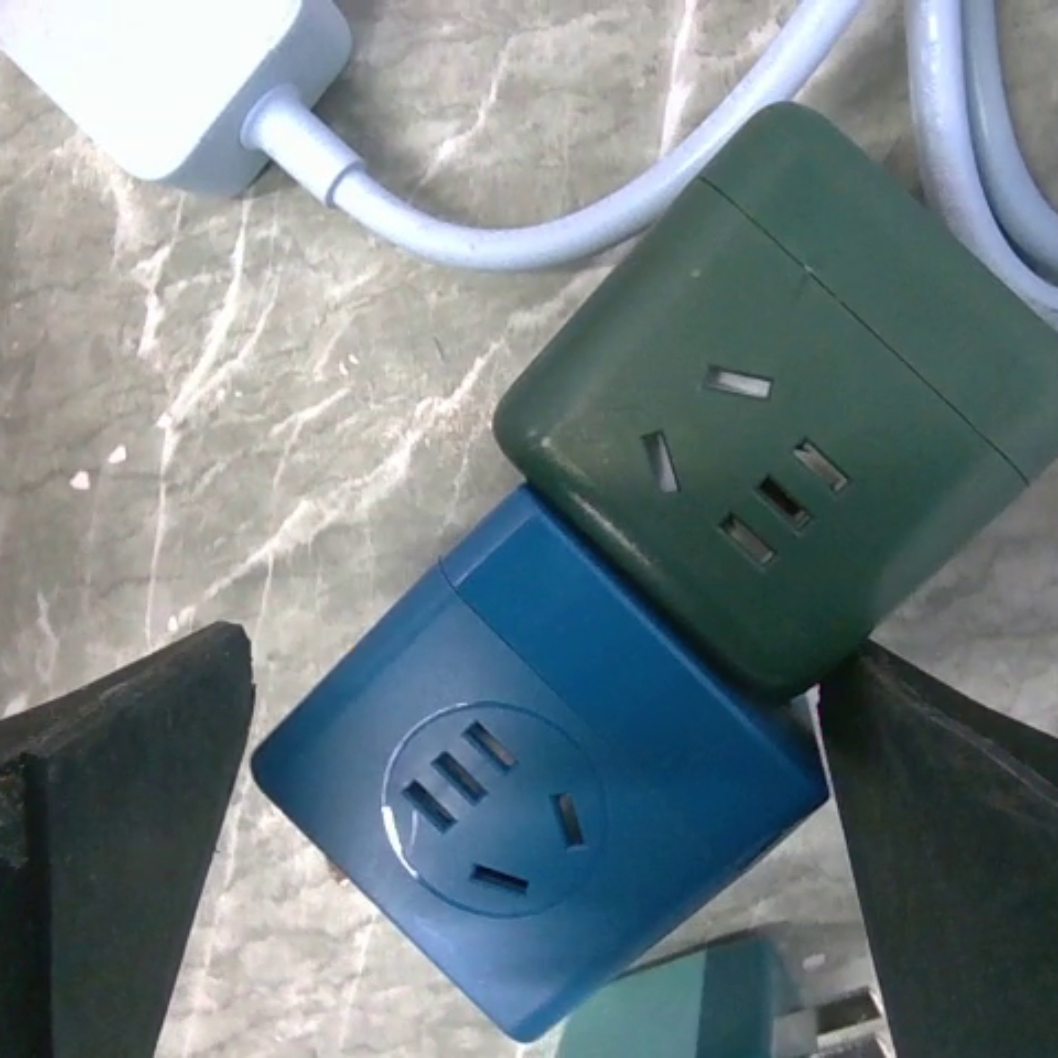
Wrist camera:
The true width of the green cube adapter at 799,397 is 5.7 centimetres.
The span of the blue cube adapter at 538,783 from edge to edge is 5.8 centimetres.
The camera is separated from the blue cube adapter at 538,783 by 12.8 centimetres.
